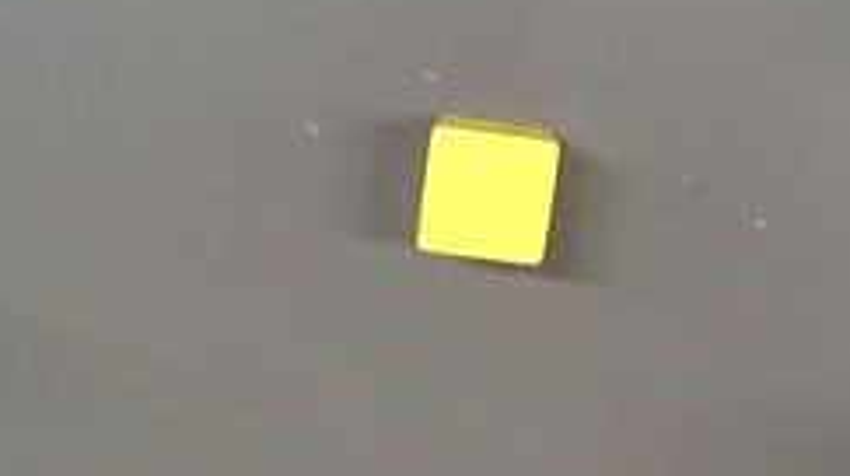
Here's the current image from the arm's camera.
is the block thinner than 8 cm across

Yes.

